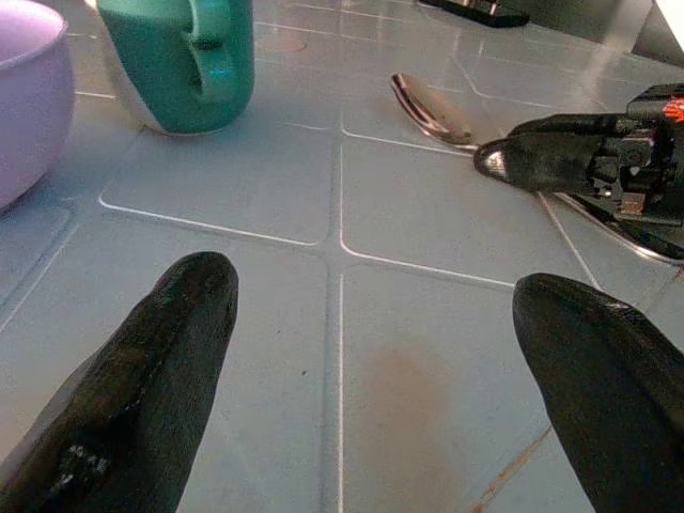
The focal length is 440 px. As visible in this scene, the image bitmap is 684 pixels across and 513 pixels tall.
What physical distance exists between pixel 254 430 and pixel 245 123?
188mm

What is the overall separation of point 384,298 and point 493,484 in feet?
0.230

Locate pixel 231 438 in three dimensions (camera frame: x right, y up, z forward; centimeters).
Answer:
(-3.1, -4.9, 11.8)

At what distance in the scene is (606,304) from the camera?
7.8 centimetres

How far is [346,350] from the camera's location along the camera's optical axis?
0.475 feet

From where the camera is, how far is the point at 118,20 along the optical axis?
7.34 inches

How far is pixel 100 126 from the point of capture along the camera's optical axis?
0.234 m

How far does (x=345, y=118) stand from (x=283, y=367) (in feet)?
0.615

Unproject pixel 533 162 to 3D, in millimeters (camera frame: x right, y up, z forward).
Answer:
(96, 48, 218)

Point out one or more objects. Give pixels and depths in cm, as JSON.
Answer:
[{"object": "mug", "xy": [182, 59], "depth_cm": 19.1}]

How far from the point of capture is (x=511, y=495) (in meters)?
0.117

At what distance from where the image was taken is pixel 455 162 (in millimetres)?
249

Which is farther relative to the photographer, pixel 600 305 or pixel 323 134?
pixel 323 134

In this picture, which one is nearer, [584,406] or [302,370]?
[584,406]

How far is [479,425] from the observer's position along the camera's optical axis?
0.130 meters

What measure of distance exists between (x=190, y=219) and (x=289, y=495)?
0.119 m

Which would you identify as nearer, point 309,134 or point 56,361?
point 56,361

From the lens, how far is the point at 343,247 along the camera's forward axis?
0.183m
